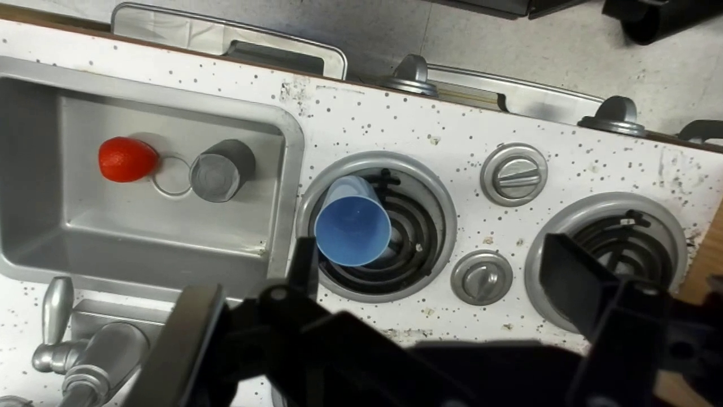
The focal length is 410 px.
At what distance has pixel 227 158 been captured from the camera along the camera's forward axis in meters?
0.333

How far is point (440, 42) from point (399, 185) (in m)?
0.601

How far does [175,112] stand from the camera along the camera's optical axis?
0.380 m

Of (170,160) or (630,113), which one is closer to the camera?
(630,113)

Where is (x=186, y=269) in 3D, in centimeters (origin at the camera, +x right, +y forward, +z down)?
(-16.4, 39.0, 6.2)

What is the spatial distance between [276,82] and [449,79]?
20.1cm

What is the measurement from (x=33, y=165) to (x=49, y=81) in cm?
10.2

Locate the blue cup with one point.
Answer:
(353, 232)

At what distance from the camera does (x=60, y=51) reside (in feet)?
0.990

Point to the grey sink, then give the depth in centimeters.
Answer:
(141,217), 41.3 centimeters

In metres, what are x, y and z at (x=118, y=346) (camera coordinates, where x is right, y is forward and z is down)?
(-0.201, 0.342, 0.118)

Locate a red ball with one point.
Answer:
(127, 160)

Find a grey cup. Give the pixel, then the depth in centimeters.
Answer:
(217, 174), 33.7 centimeters

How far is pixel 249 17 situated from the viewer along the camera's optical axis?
2.635 ft

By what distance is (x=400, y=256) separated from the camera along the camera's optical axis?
1.083 ft

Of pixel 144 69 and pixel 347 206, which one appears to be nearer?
pixel 347 206

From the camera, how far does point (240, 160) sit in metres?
0.352

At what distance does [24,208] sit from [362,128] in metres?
0.308

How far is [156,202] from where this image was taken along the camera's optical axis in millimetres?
408

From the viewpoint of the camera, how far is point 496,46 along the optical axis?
32.55 inches
